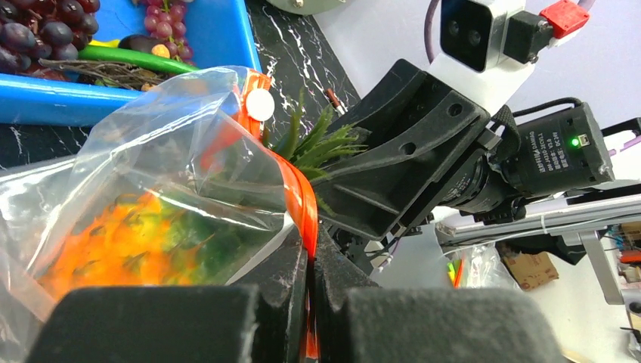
Pixel (283, 62) vs pixel (54, 43): is the first one nearer the camera? Answer yes or no. no
What's the extra depth of pixel (310, 57) beyond pixel (404, 109) in meters? Tell me briefly. Around 0.487 metres deeper.
how far away is pixel (540, 268) from the camera in this shot
(Unit: meters) Tell me briefly. Depth: 2.796 metres.
Next, the distance between pixel (404, 109) and pixel (472, 330). (Unit: meters) Tell me briefly. ~0.195 metres
Along the viewing direction, how far away is pixel (472, 330) in meters? Tell me briefly. Its depth is about 0.031 metres.
How far apart are pixel (310, 57) and pixel (54, 43) in real space, point to point in meters? Tell me briefly. Close to 0.496 metres.
Estimate the distance between the camera and pixel (503, 199). (Unit: meters) Tell me briefly. Somewhere near 0.276 metres.
In the actual world, pixel (503, 199) is how far from pixel (283, 62) in meters? Tell me briefly. roughly 0.485 metres
